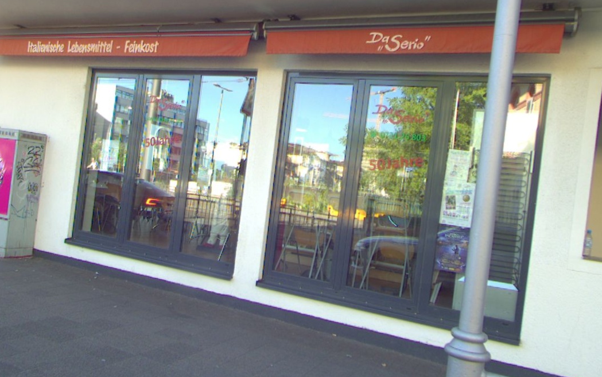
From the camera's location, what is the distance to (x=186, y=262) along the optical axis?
685 cm

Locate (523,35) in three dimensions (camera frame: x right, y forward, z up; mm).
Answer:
(785, 2143, 527)

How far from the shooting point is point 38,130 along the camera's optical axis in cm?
792

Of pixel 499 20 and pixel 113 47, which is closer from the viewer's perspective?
pixel 499 20

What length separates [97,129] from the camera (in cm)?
786

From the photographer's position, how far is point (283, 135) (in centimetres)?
646

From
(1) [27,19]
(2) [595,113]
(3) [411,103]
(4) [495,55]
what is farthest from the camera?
(3) [411,103]

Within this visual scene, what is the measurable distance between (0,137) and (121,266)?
8.19 ft

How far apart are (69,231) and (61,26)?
112 inches

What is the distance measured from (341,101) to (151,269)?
27.0 ft

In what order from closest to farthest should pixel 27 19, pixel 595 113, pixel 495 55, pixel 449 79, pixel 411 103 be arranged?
pixel 495 55
pixel 595 113
pixel 449 79
pixel 27 19
pixel 411 103

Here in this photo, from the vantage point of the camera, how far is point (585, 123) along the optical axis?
5.34 meters

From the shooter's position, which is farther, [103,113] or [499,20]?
[103,113]

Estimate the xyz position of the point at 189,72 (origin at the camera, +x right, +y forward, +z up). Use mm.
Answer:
(-1402, 6982, 1399)

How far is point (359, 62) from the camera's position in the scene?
20.1 ft

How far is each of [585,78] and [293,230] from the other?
11.4ft

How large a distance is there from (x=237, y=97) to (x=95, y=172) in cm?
777

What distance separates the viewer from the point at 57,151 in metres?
7.72

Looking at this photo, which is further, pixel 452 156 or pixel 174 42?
pixel 174 42

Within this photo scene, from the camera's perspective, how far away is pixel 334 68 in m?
6.23

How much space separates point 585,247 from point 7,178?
22.5 feet

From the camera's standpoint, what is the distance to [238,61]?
667 cm

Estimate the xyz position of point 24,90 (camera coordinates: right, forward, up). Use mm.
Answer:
(-4166, 8081, 1419)
